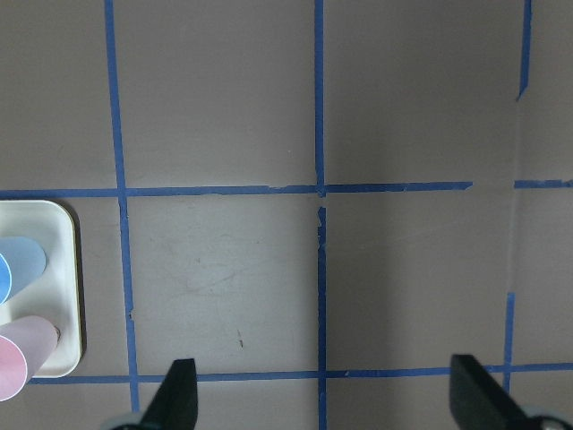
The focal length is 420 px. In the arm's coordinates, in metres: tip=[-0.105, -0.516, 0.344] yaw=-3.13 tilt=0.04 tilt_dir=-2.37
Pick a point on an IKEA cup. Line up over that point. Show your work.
IKEA cup: pixel (22, 257)
Going straight down, the gripper lands at: (293, 239)
Gap right in the image ≈ -0.301 m
Gap up in the image ≈ -0.008 m
Image right, in the arm's axes = (cos(yaw), sin(yaw)) = (cos(-3.13), sin(-3.13)) = (-1.000, -0.012)
Image up, in the arm's axes = (-sin(yaw), cos(yaw)) = (0.012, -1.000)
Move = gap right · image right + gap up · image up = -0.301 · (-1.000, -0.012) + (-0.008) · (0.012, -1.000) = (0.301, 0.012) m
New position = tip + move = (-0.105, -0.516) + (0.301, 0.012) = (0.196, -0.504) m
Distance to move = √(0.301² + 0.012²) = 0.301 m
Lined up before the move (within 0.02 m)? 0.301 ≥ 0.02, so no
